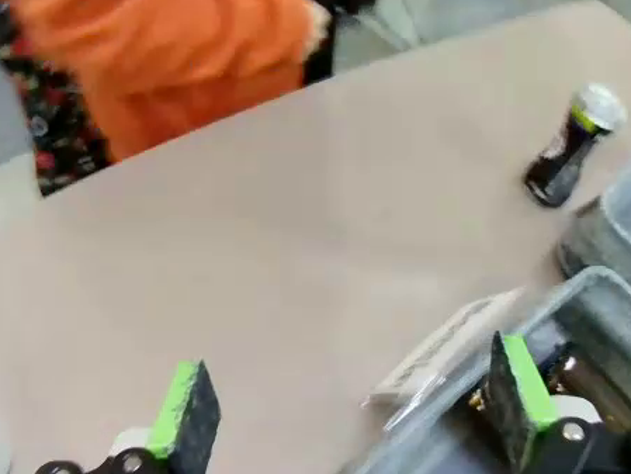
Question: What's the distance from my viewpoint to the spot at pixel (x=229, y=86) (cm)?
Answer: about 53.6 cm

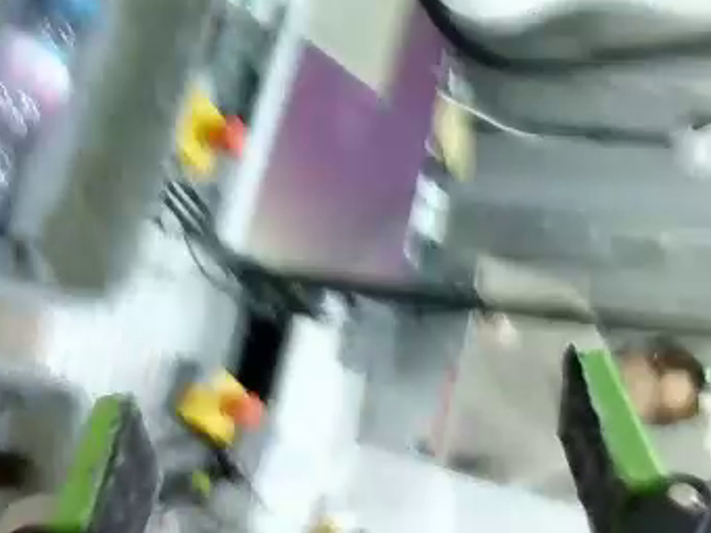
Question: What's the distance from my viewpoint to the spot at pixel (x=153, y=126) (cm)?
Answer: about 46.9 cm

